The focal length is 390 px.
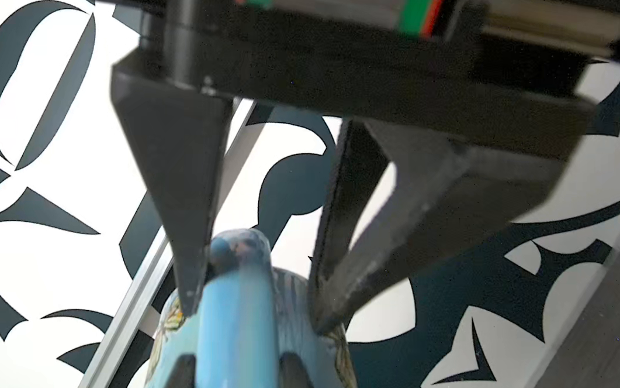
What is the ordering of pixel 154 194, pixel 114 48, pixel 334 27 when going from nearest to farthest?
pixel 334 27, pixel 154 194, pixel 114 48

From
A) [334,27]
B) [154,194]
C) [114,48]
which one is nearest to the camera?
[334,27]

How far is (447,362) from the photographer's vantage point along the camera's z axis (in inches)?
20.07

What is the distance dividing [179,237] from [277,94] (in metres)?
0.041

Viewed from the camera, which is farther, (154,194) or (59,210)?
(59,210)

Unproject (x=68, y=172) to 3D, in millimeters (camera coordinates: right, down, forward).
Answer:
(-306, -25, 449)

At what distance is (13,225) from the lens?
0.448 metres

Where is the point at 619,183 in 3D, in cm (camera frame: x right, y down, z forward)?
(32.7, -1.5, 50.4)

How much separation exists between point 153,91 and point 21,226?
51.9 centimetres

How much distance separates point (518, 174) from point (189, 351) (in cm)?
7.7

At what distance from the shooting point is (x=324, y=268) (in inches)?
5.29

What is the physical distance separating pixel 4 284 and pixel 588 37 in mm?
596

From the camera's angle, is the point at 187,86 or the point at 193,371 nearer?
the point at 187,86

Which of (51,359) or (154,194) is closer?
(154,194)

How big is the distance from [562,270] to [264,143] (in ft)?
1.165

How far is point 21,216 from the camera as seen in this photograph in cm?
44.8

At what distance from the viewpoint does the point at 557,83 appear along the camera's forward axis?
7.6 centimetres

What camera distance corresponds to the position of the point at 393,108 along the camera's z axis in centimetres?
6.4

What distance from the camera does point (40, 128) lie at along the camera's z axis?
0.442 meters

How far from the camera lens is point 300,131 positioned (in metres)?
0.483

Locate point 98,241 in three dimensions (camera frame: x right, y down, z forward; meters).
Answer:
(-0.265, 0.056, 0.458)

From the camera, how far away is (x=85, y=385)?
44.5 cm

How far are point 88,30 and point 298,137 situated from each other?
29.4 cm
